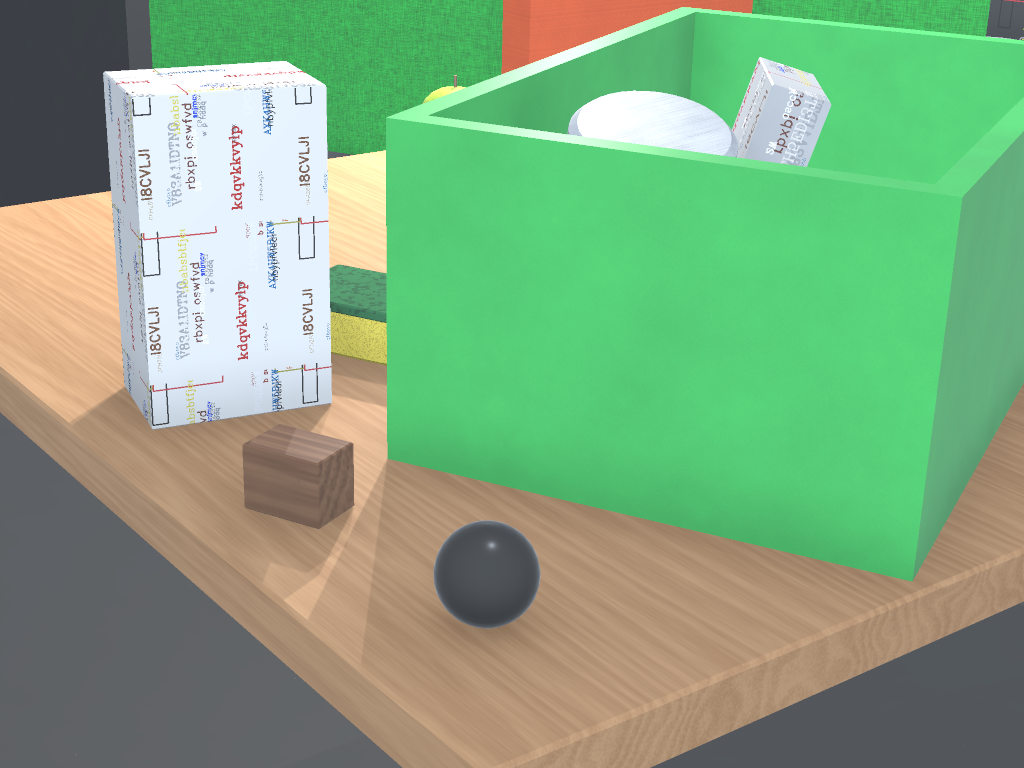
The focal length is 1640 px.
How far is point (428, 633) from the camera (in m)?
0.655
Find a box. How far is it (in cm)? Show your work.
Position in the image: (221, 239)
Endpoints: (213, 65), (237, 416)
Span in the image = √((237 − 213)² + (416 − 65)²) = 352 px
Physical span ≈ 17.9 cm
Distance = focal length × physical span / span in the image = 1640 × 17.9 / 352 = 83.4 cm
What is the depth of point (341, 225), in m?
1.181
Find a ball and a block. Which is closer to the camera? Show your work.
Ball: at (486, 574), depth ≈ 63.6 cm
Block: at (298, 475), depth ≈ 73.2 cm
Comparison: 63.6 < 73.2
Closer: ball
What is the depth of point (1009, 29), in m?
1.268
